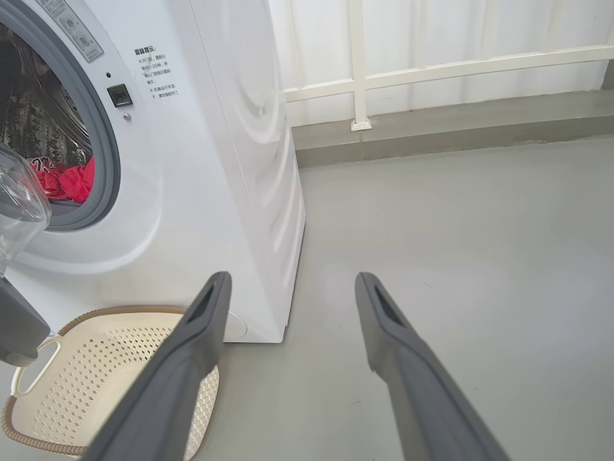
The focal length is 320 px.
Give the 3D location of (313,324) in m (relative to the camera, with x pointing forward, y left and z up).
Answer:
(0.645, -0.011, -0.197)

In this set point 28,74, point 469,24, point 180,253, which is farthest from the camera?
point 469,24

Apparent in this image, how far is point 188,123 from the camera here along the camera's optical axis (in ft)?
1.125

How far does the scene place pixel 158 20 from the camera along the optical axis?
289 mm

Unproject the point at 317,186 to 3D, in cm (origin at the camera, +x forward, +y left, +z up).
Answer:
(113.0, -3.3, 15.5)

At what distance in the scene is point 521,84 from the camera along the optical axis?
1.310 meters

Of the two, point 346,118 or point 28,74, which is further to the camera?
point 346,118

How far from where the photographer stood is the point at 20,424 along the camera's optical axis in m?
0.402

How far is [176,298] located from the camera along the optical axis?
52.7 centimetres

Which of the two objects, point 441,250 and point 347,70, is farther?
point 347,70

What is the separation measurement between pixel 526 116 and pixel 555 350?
0.912 meters

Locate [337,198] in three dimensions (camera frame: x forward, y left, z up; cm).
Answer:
(104.1, -9.4, 10.3)

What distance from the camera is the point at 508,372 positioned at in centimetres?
51.3

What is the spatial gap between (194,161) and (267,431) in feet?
1.413

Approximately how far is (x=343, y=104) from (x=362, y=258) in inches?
31.54

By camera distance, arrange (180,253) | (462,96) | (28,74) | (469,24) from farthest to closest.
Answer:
1. (462,96)
2. (469,24)
3. (28,74)
4. (180,253)

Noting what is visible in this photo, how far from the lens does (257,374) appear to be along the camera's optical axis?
0.569 metres

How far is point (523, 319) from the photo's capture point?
0.590 metres

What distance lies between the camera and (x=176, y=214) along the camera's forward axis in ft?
1.365

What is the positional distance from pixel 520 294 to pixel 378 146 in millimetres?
720

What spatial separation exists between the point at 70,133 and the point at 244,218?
2.041 ft

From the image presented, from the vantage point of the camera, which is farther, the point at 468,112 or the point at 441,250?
the point at 468,112

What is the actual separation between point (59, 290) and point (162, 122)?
0.437 meters
